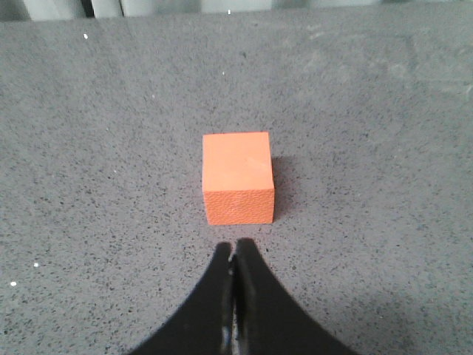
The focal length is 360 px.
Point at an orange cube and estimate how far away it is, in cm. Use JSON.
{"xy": [236, 178], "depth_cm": 29.8}
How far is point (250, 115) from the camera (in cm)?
42.6
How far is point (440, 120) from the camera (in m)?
0.409
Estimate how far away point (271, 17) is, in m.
0.549
